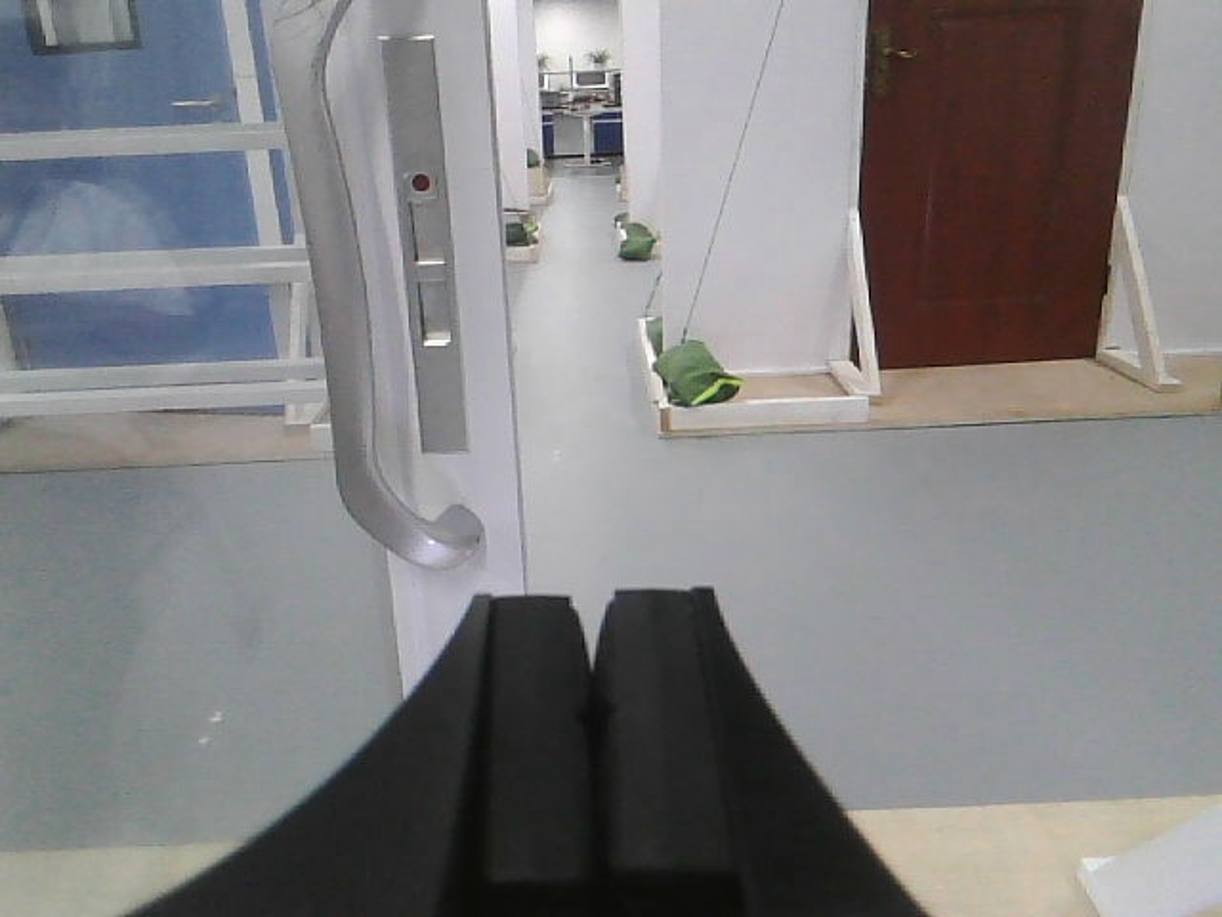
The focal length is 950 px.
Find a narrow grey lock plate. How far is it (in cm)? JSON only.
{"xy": [409, 58], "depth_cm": 46.8}
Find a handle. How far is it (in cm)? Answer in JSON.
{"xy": [440, 543], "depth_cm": 50.5}
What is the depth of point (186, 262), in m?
0.508
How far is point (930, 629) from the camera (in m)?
1.765
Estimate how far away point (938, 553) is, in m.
2.038
